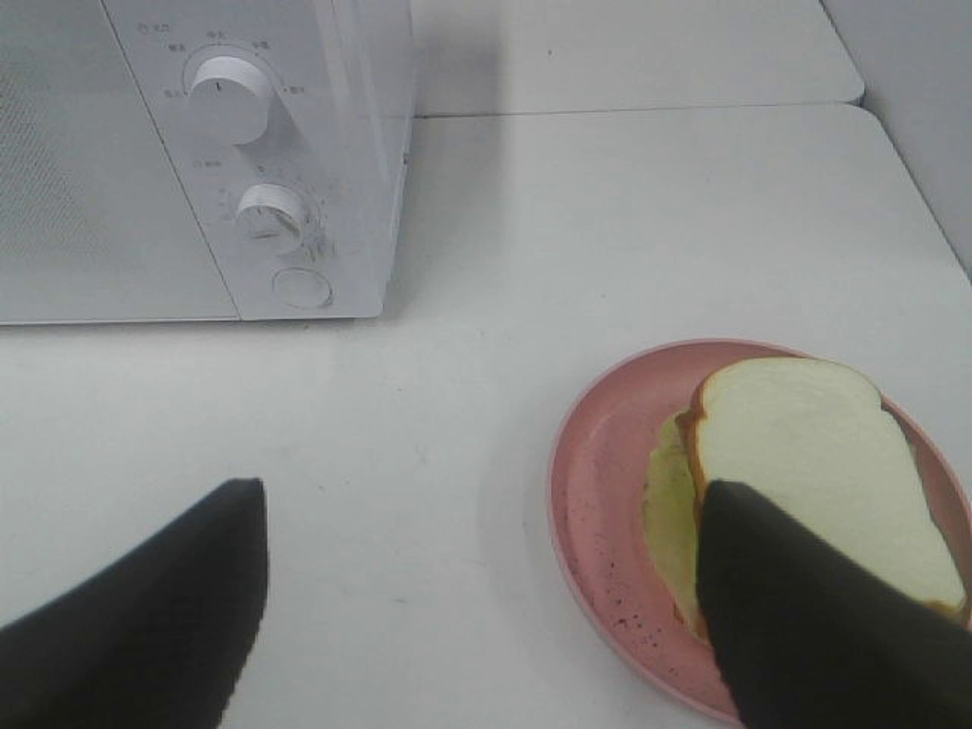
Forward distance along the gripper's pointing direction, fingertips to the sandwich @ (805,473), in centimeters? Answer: Around 21.3 cm
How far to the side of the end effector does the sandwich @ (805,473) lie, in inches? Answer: Right by 6.2 in
